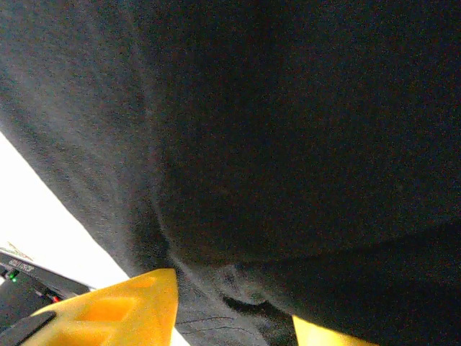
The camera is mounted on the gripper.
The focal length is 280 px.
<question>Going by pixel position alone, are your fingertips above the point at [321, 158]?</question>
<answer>no</answer>
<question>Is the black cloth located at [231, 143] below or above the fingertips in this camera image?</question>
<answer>above</answer>
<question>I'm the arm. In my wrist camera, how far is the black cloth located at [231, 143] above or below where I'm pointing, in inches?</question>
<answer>1.9 up</answer>
